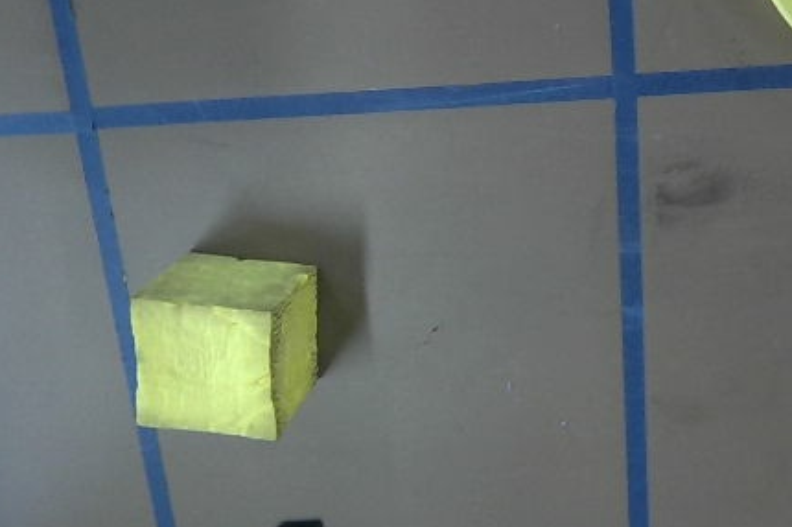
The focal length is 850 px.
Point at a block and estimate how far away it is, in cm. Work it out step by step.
Location: (223, 327)
Edges: (135, 336), (314, 355)
Span in pixels = sqrt((314 - 135)^2 + (355 - 336)^2) = 180 px
Physical span: about 7.9 cm
Depth = focal length * physical span / span in pixels = 850 * 7.9 / 180 = 37.3 cm
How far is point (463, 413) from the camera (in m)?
0.415
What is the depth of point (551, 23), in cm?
36.0
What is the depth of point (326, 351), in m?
0.411
